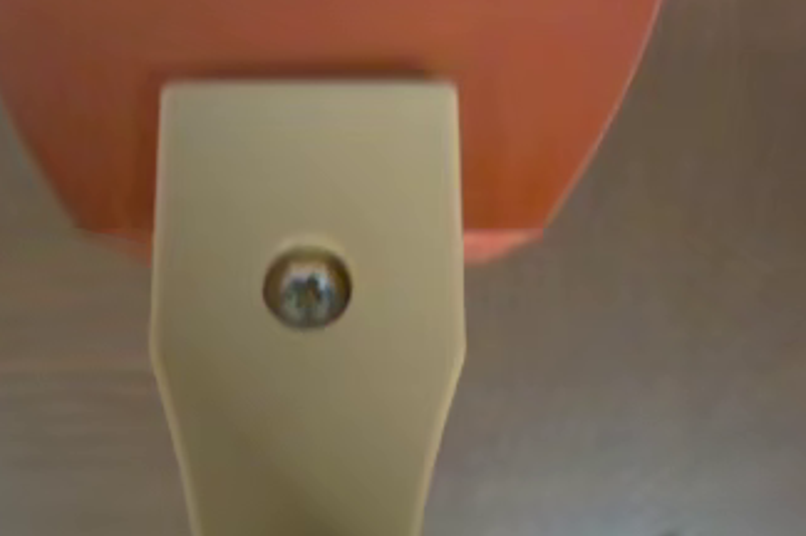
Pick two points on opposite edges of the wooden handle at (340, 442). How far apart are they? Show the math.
Actual size ≈ 2.6 cm
Endpoints: (177, 442), (437, 442)
Apparent size = 437 - 177 = 260 px
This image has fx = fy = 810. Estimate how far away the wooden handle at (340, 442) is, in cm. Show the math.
Distance from the camera = focal length × actual size / apparent size = 810 × 2.6 / 260 = 8.1 cm
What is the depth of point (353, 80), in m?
0.082
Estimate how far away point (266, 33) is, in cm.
8.1
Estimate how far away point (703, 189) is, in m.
0.247
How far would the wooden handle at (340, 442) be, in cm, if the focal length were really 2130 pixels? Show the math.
Distance from the camera = focal length × actual size / apparent size = 2130 × 2.6 / 260 = 21.3 cm
